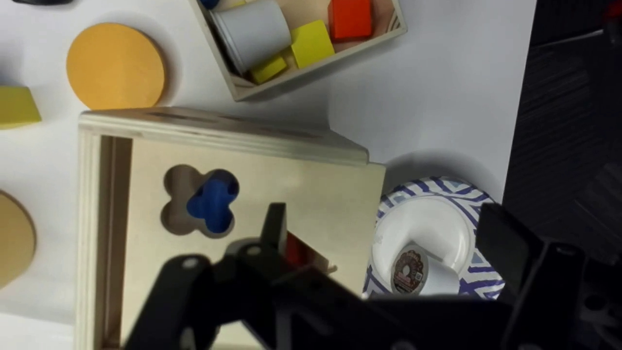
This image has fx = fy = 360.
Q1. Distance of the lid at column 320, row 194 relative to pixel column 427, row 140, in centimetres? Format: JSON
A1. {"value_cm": 18.5}

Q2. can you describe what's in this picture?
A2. a black gripper reaches over a wooden box with shaped cutouts on a white table, with a tray of colourful pieces, round yellowish discs and a patterned plate around it.

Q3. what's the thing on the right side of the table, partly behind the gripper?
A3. it's a round plate with a blue and white patterned rim and a small white cylindrical item on it.

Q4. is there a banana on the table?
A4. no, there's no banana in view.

